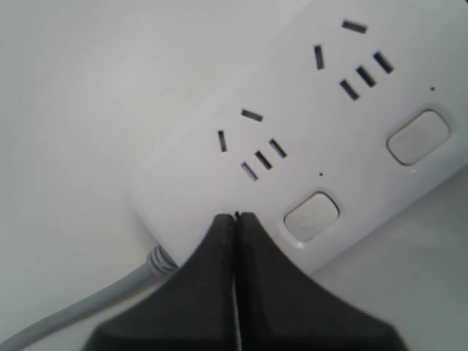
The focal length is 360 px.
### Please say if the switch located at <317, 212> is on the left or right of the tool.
right

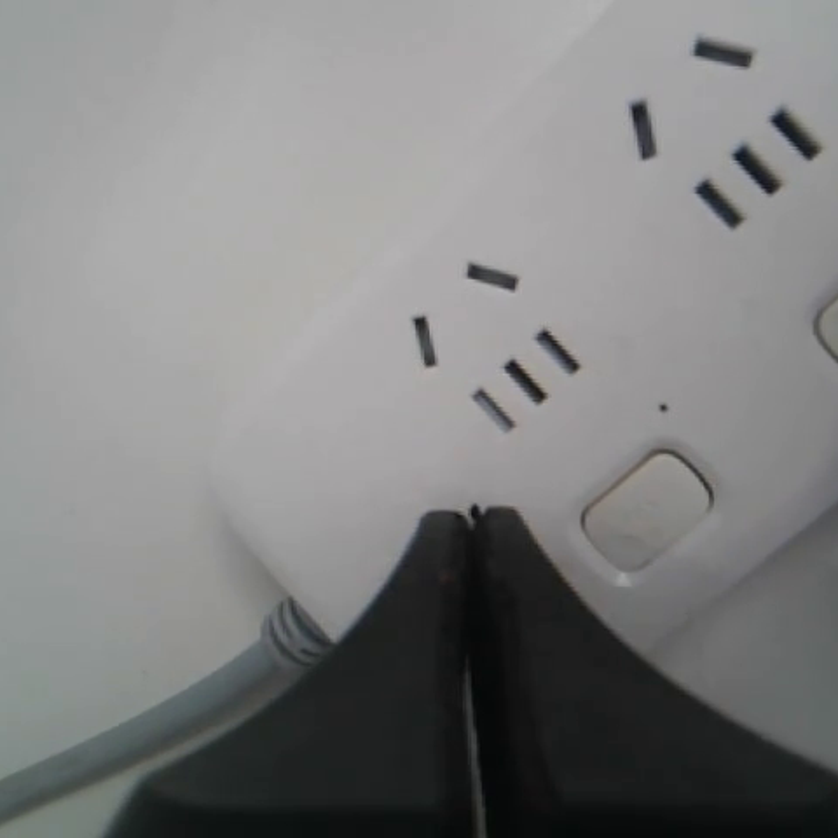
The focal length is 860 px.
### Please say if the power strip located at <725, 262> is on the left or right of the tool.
right

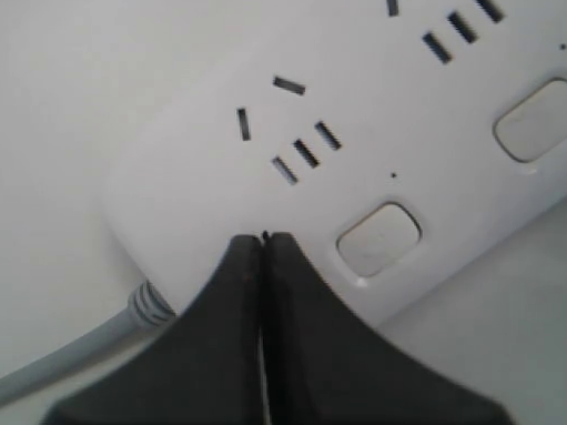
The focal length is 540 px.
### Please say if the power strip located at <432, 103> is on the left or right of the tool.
right

